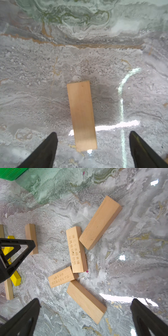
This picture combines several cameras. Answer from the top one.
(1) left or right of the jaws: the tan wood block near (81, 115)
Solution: left
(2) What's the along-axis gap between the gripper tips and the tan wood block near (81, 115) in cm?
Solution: 1.5
